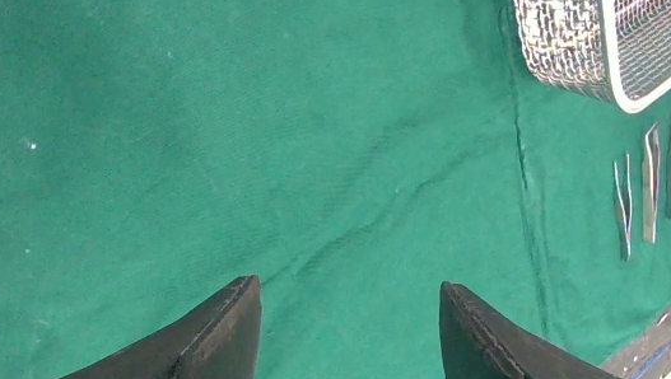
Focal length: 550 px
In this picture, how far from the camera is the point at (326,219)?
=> 0.292 meters
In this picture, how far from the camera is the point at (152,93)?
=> 0.231 meters
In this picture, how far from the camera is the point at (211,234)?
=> 0.261 meters
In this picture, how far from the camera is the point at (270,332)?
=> 0.294 meters
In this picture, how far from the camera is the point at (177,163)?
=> 0.244 meters
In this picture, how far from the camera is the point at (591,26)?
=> 0.268 meters
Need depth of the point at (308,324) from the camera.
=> 0.305 meters
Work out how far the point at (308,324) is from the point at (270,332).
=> 0.023 meters
